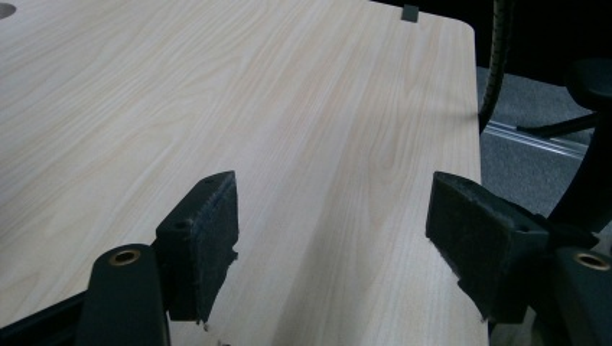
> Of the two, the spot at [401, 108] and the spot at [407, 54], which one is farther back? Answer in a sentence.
The spot at [407, 54] is further away.
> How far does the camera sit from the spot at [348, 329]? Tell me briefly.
Depth: 161 mm.
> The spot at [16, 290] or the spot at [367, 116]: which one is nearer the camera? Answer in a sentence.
The spot at [16, 290] is the nearer one.
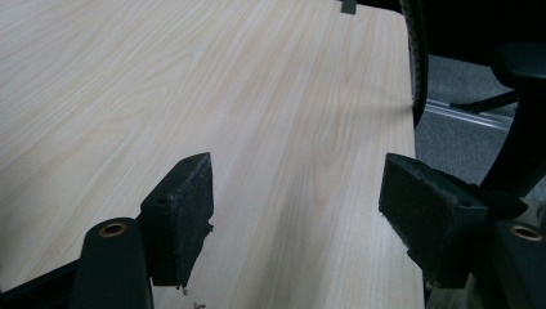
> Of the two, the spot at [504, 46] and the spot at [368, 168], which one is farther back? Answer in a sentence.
The spot at [504, 46] is further away.
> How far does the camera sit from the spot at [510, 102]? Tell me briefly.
Depth: 1278 mm.
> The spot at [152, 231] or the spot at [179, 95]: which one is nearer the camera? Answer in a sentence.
The spot at [152, 231] is the nearer one.
